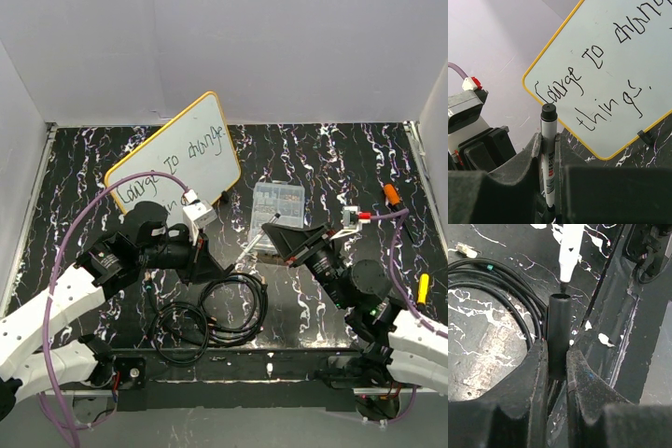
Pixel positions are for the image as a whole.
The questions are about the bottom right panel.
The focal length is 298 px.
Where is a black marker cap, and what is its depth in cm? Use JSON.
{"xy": [558, 325], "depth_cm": 14.1}
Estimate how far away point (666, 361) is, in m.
0.443
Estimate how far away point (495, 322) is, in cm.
33.0
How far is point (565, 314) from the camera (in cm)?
14.0
